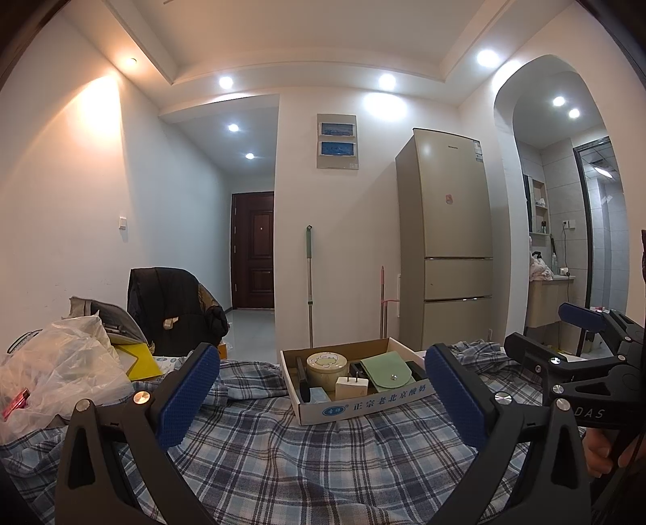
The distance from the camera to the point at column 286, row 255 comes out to 1.81 m.
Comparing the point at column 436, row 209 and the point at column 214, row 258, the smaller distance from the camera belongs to the point at column 436, row 209.
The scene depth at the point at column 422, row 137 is 1.29 m.
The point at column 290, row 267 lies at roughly 1.81 m from the camera.
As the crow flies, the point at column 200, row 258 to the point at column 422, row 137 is 3.02 m.
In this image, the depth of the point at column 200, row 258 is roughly 3.13 m.
